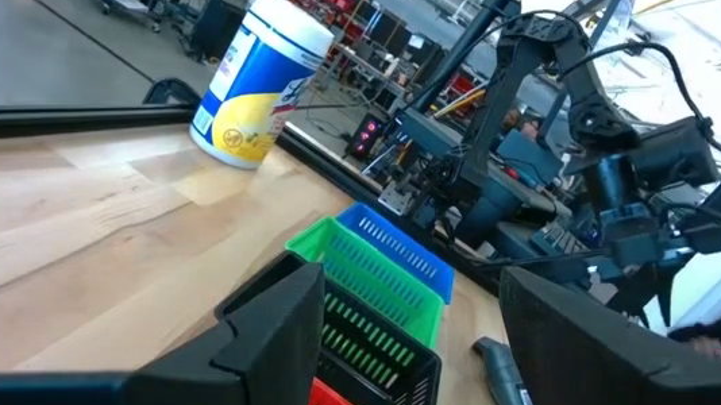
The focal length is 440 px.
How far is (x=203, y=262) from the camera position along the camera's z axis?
408 mm

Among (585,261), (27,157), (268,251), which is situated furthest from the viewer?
(585,261)

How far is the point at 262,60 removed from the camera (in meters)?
0.573

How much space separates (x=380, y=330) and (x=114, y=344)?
0.199 m

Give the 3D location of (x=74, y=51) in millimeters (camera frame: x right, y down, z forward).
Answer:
(-1755, -925, 2724)

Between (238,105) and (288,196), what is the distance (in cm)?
14.1

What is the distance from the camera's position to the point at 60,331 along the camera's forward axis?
0.894ft

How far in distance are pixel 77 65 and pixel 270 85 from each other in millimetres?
2613

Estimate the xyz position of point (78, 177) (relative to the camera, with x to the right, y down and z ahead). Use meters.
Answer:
(-0.259, -0.023, 0.406)

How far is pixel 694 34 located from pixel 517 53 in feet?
14.770

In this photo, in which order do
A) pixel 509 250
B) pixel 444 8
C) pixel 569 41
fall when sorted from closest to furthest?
pixel 569 41
pixel 509 250
pixel 444 8

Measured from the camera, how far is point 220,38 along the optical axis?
12.217 feet

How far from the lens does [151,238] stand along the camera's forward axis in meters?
0.395

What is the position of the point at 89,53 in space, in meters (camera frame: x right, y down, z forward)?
(-1.729, -0.952, 2.830)

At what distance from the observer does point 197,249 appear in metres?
0.420

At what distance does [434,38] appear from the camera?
4.381 metres

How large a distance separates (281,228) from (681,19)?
16.196 ft

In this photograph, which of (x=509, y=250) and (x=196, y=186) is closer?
(x=196, y=186)

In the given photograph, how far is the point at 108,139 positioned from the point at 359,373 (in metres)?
0.370

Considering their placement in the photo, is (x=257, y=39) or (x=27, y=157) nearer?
(x=27, y=157)

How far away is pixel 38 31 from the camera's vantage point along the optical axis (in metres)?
2.663

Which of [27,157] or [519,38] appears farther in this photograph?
[519,38]

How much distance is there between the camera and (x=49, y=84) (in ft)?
7.384
